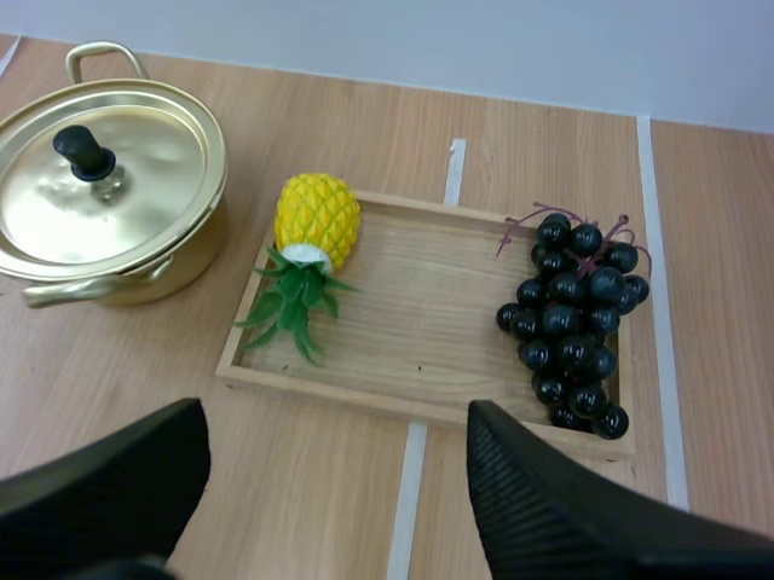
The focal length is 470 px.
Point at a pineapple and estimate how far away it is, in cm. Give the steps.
Location: (318, 210)
Edge pixels: (287, 329), (338, 179)
Size in the image = √((338 - 287)² + (329 - 179)²) = 158 px
Physical size ≈ 10.6 cm
Distance = focal length × physical size / size in the image = 470 × 10.6 / 158 = 31.5 cm
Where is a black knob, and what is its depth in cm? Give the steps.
Location: (92, 162)
Edge pixels: (71, 165), (94, 142)
Size in the image = √((94 - 71)² + (165 - 142)²) = 33 px
Physical size ≈ 2.1 cm
Distance = focal length × physical size / size in the image = 470 × 2.1 / 33 = 29.9 cm
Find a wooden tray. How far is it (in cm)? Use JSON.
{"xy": [415, 347], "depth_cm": 32.4}
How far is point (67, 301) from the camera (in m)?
0.25
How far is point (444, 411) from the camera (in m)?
0.29
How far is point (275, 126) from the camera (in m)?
0.42
